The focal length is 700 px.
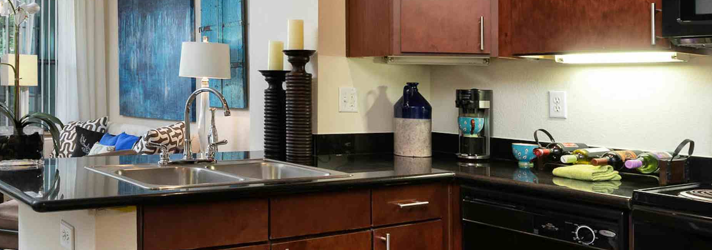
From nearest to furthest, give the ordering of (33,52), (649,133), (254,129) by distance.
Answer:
1. (649,133)
2. (254,129)
3. (33,52)

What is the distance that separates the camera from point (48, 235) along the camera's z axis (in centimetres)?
190

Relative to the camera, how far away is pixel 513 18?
257 cm

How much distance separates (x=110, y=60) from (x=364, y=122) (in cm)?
445

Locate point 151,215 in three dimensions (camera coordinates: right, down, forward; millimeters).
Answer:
(-504, 224, 1665)

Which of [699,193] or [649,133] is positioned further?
[649,133]

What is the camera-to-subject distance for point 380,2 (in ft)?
8.75

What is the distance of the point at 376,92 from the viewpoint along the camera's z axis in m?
2.97

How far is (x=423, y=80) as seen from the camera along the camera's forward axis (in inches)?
123

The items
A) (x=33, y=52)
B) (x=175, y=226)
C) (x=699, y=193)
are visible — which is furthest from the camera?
(x=33, y=52)

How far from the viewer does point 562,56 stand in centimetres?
258

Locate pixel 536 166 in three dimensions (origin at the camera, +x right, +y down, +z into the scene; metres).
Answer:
(0.62, 0.14, 2.64)

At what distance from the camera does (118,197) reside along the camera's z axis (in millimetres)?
1563

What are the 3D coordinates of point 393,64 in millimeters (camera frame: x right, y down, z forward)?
(143, -256, 2973)

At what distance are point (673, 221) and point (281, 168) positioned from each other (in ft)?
3.82

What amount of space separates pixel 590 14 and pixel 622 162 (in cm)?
50

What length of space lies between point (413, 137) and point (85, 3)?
15.5ft

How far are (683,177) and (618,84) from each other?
15.7 inches

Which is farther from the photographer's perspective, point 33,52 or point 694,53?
point 33,52

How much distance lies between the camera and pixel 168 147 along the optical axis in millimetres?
4262

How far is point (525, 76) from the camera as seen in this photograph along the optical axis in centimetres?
287

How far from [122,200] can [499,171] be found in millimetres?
1359

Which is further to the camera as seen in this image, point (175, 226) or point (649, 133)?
point (649, 133)
